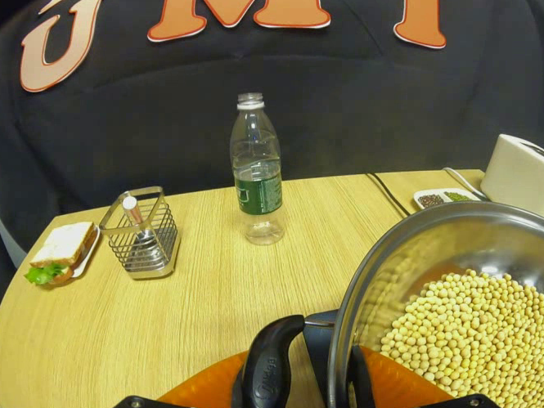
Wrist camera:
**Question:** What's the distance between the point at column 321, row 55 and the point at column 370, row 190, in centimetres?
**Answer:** ~34.7 cm.

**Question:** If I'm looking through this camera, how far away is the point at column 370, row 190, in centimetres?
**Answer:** ~52.4 cm.

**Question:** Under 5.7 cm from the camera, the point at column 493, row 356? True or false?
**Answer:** False.

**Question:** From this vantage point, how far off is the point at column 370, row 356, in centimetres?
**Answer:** ~9.6 cm.

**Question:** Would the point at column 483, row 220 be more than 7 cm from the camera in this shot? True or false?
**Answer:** True.

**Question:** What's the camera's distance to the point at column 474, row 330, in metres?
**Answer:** ~0.132 m.

